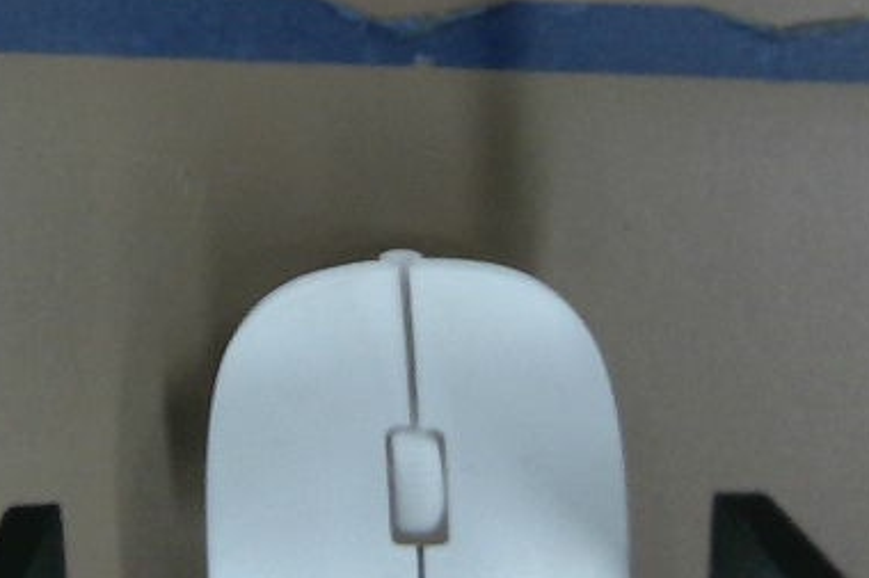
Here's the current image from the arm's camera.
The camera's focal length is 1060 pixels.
- claw tip to the mouse distance: 23 millimetres
